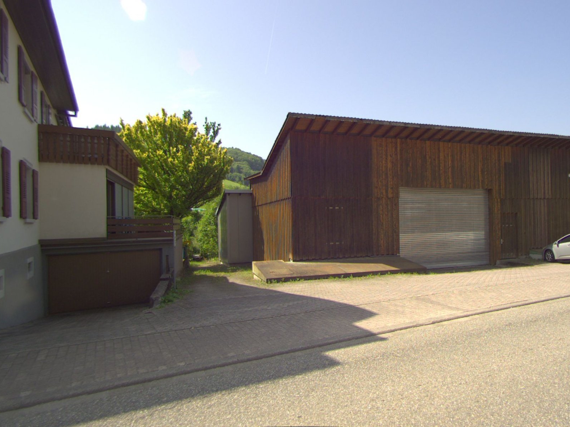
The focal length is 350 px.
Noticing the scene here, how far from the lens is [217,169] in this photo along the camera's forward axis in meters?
25.3

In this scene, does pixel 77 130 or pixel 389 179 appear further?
pixel 389 179

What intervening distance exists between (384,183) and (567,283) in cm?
998

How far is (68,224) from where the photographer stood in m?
12.9

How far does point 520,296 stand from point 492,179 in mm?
14753

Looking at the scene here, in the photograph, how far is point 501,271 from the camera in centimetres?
1159

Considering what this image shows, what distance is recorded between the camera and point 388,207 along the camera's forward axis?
58.4 ft

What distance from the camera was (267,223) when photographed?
814 inches

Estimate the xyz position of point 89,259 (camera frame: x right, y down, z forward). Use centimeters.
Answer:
(-715, 161, 1330)

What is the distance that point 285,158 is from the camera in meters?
16.7

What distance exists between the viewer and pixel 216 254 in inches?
1386

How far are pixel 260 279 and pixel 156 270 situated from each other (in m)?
4.18

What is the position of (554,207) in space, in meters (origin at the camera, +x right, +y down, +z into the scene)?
(16.96, -0.35, 21.11)

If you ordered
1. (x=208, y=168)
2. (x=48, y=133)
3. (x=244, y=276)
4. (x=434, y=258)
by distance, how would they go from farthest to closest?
(x=208, y=168), (x=434, y=258), (x=244, y=276), (x=48, y=133)

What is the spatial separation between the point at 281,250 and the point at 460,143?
11.5 m

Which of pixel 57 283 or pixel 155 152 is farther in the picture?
pixel 155 152

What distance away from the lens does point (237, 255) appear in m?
25.6

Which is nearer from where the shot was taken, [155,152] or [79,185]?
[79,185]

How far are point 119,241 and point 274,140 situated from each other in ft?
27.6

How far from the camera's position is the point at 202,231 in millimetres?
36310

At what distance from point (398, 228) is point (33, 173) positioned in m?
15.9

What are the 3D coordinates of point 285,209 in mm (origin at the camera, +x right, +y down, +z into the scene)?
(54, -213, 16943)

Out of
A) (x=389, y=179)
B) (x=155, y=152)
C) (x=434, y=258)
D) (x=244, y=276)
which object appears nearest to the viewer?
(x=244, y=276)
